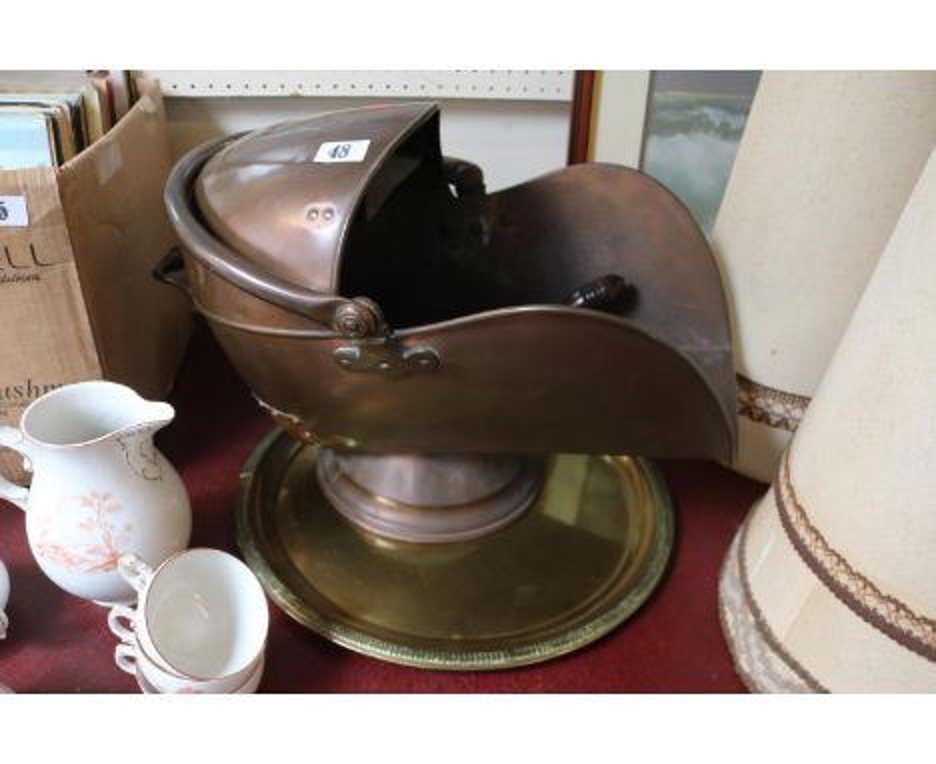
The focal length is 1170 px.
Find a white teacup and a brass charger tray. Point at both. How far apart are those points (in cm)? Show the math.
White teacup: pixel (195, 615), depth ~ 78.4 cm
Brass charger tray: pixel (459, 579), depth ~ 85.9 cm
Difference in the image plane ~ 17.7 cm
Depth difference = 85.9 - 78.4 = 7.5 cm
Total distance = sqrt(difference in the image plane**2 + depth difference**2) = sqrt(17.7**2 + 7.5**2) = 19.2 cm
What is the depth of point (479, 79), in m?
1.03
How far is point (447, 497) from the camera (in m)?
0.88
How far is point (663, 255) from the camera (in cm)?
93.3
